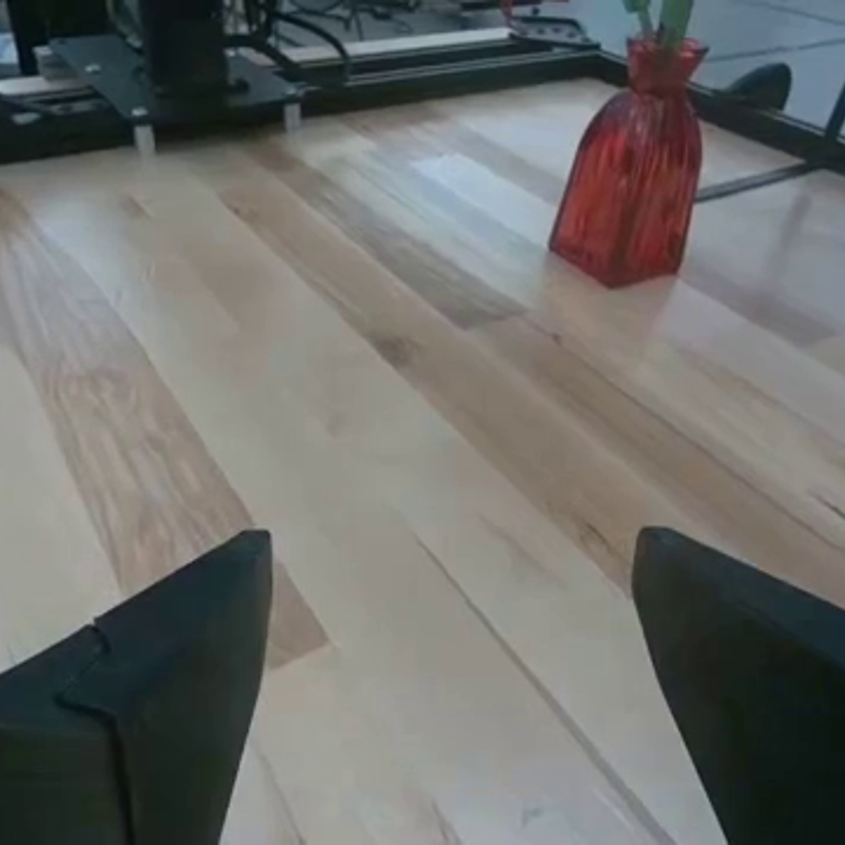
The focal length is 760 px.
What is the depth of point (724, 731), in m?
0.084
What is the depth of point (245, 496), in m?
0.261
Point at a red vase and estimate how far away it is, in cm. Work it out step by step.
Position in the image: (632, 179)
Opposite edges: (578, 148), (698, 172)
Size in pixels = sqrt((698 - 578)^2 + (172 - 148)^2) = 122 px
True size: about 5.9 cm
Distance = focal length * true size / size in pixels = 760 * 5.9 / 122 = 36.8 cm
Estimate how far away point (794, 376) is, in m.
0.332
